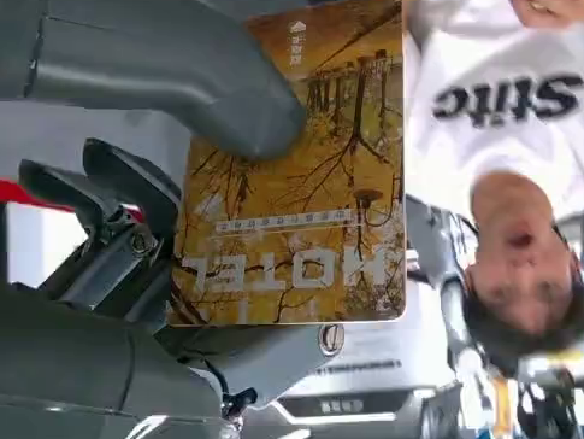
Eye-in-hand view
The camera sees point (460, 29) at a depth of 85.7 cm.
In this image, the depth of point (546, 54) is roughly 82.0 cm.
Between point (460, 44) and point (444, 290), the one lying at greater depth is point (444, 290).
The estimated distance from point (460, 44) to point (519, 140) is 18.7 cm.
